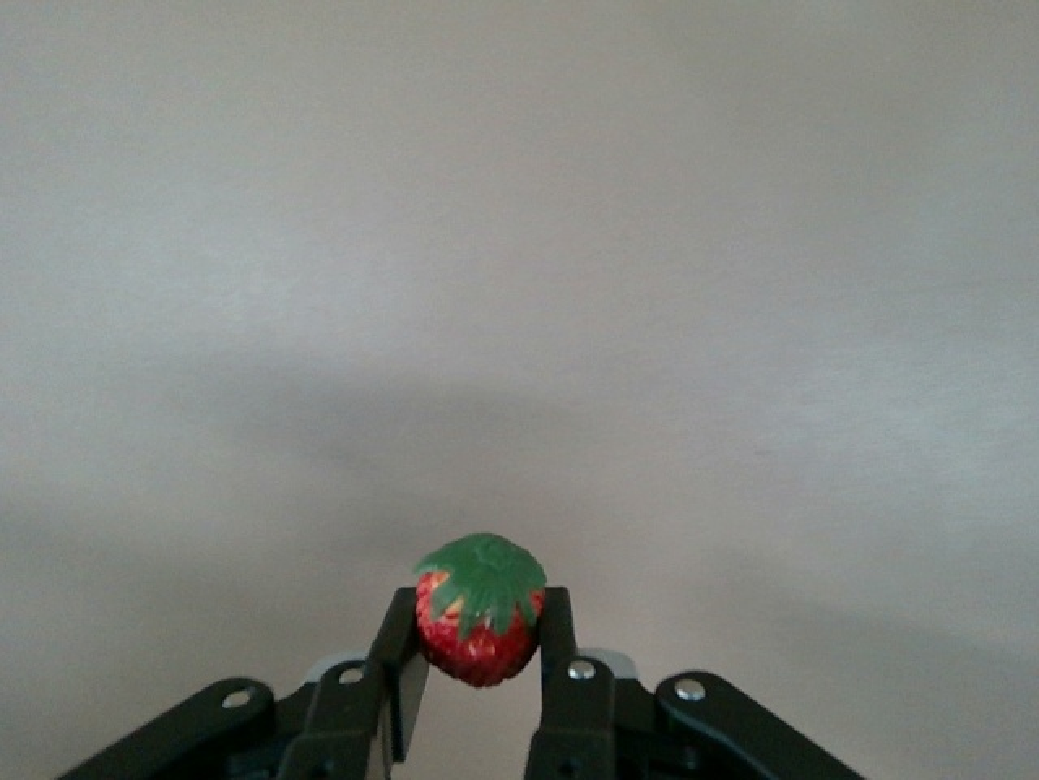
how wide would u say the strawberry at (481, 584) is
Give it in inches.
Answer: Something like 1.1 inches.
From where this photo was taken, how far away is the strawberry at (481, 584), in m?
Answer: About 0.137 metres from the camera.
